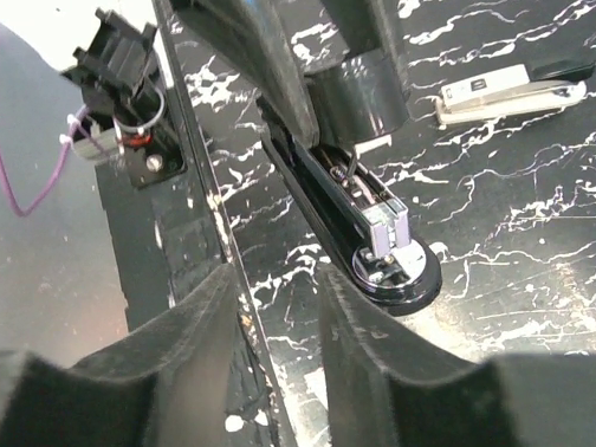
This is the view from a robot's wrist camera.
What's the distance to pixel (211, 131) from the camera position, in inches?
Somewhere near 21.9 in.
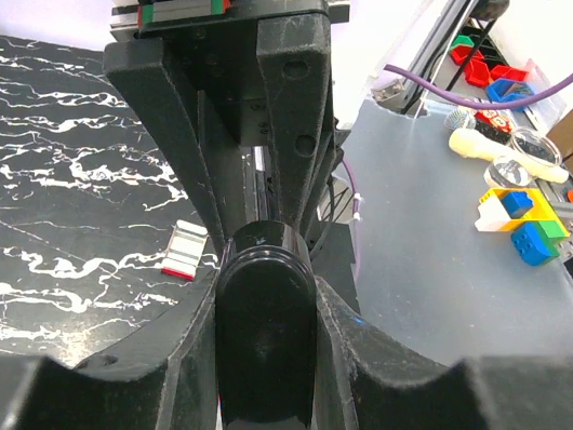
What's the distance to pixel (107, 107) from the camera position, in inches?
Somewhere near 23.7 in.
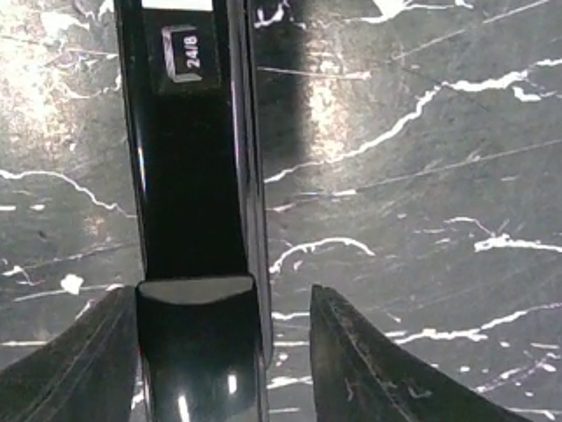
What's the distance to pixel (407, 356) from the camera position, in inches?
Somewhere near 4.1 in.
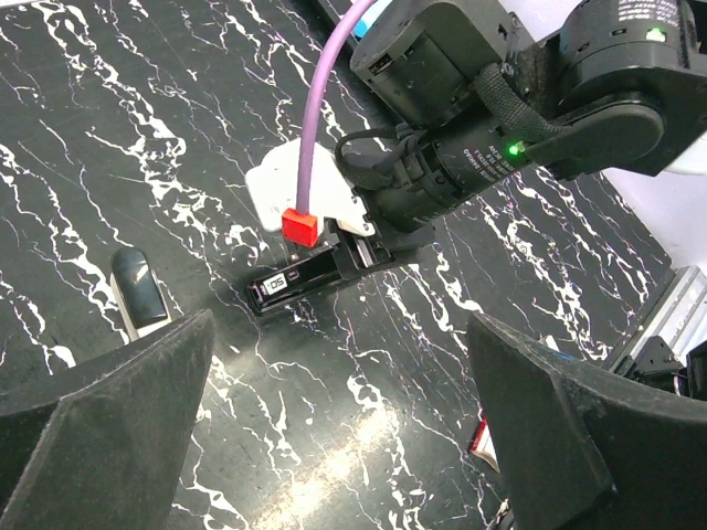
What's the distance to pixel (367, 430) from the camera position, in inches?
Somewhere near 16.4 in.
